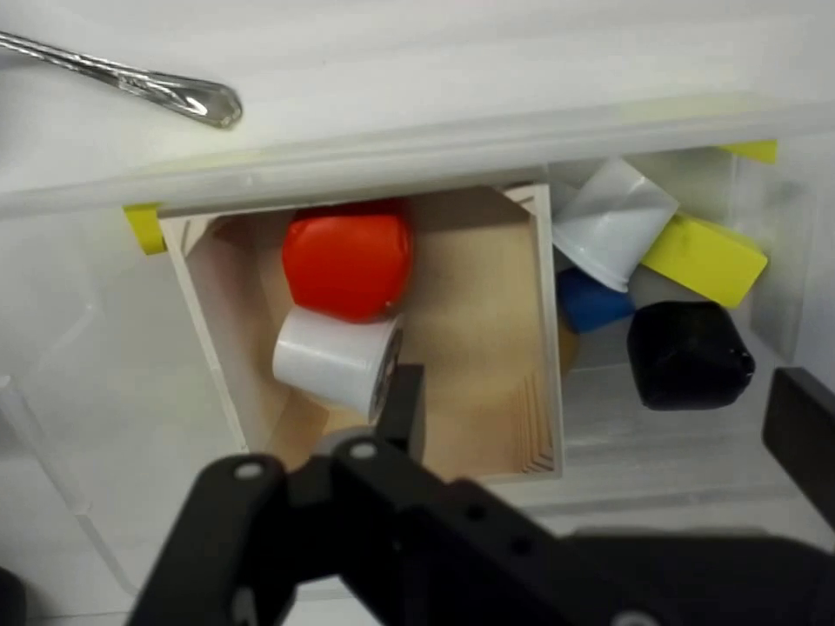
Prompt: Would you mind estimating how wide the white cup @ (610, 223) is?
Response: Roughly 3.9 cm

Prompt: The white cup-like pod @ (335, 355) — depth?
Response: Roughly 26.1 cm

